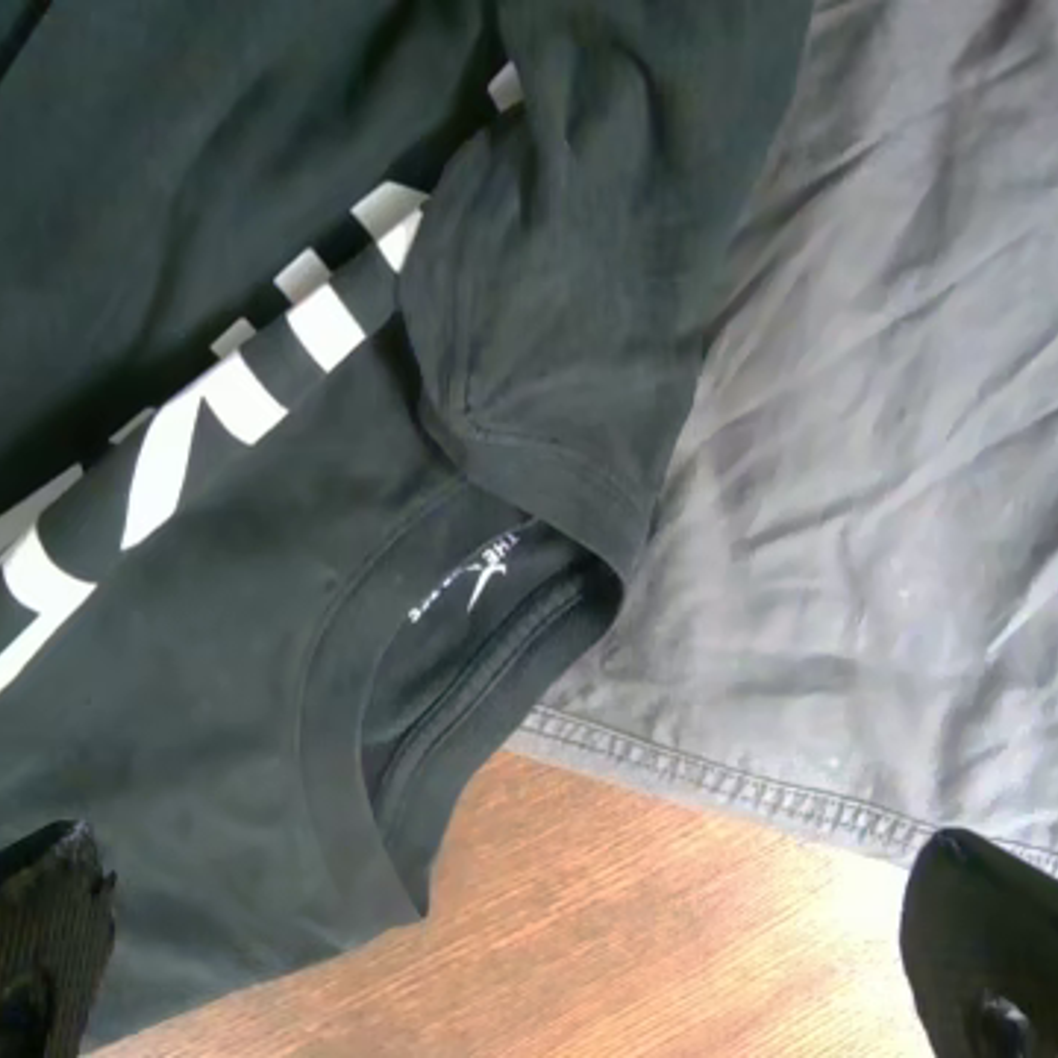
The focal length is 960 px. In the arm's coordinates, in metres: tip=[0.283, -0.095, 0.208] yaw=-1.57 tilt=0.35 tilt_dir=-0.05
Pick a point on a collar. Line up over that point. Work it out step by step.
Collar: at (459, 662)
Spot straight below the gripper: (496, 583)
Error right in the picture ≈ -0.012 m
Error up in the picture ≈ -0.025 m
Picture right, in the arm's axes = (cos(yaw), sin(yaw)) = (cos(-1.57), sin(-1.57)) = (0.001, -1.000)
Picture up, in the arm's axes = (-sin(yaw), cos(yaw)) = (1.000, 0.001)
Move = error right × picture right + error up × picture up = -0.012 × (0.001, -1.000) + (-0.025) × (1.000, 0.001) = (-0.025, 0.012) m
Target = tip + move = (0.283, -0.095) + (-0.025, 0.012) = (0.258, -0.083) m
Distance to move = √((-0.025)² + 0.012²) = 0.028 m
Lined up to begin with (within 0.02 m)? 0.028 ≥ 0.02, so no
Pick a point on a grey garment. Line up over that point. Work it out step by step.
Grey garment: at (1044, 415)
Spot straight below the gripper: (496, 583)
Error right in the picture ≈ 0.172 m
Error up in the picture ≈ 0.055 m
Picture right, in the arm's axes = (cos(yaw), sin(yaw)) = (cos(-1.57), sin(-1.57)) = (0.001, -1.000)
Picture up, in the arm's axes = (-sin(yaw), cos(yaw)) = (1.000, 0.001)
Move = error right × picture right + error up × picture up = 0.172 × (0.001, -1.000) + 0.055 × (1.000, 0.001) = (0.055, -0.172) m
Target = tip + move = (0.283, -0.095) + (0.055, -0.172) = (0.338, -0.267) m
Distance to move = √(0.055² + (-0.172)²) = 0.181 m
Lined up to begin with (within 0.02 m)? 0.181 ≥ 0.02, so no
